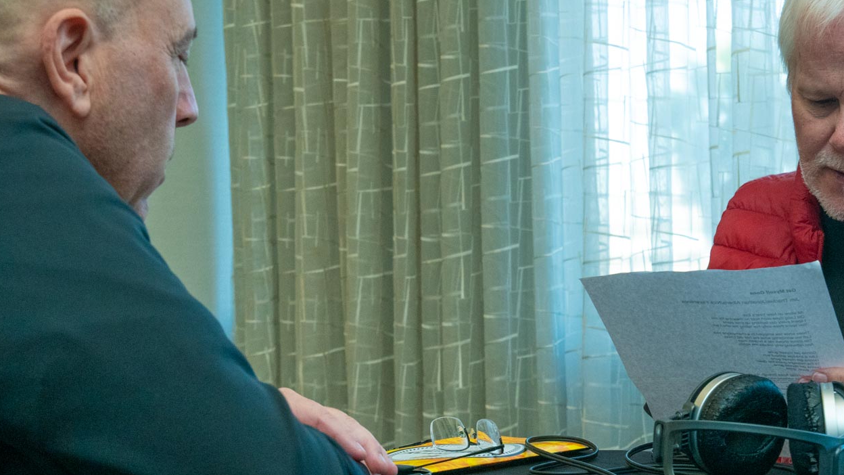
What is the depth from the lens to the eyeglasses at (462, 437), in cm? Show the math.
Edge pixels: (430, 432), (500, 438)
Actual span across the view ≈ 9.4 cm
Apparent span = √((500 - 430)² + (438 - 432)²) = 70 px
Focal length ≈ 1010 px
Depth = focal length · actual span / apparent span = 1010 · 9.4 / 70 = 135.6 cm
